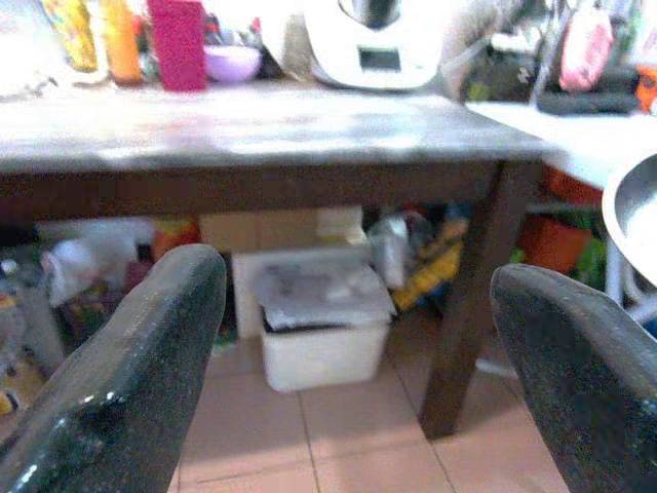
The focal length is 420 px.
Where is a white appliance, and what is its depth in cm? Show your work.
Position in the image: (391, 48)
Opposite edges: (311, 45), (441, 45)
Apparent size = 441 − 311 = 130 px
Real size ≈ 27.2 cm
Depth = focal length × real size / apparent size = 420 × 27.2 / 130 = 87.9 cm
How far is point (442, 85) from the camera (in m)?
1.21
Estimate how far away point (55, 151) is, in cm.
44.3
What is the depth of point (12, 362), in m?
0.91
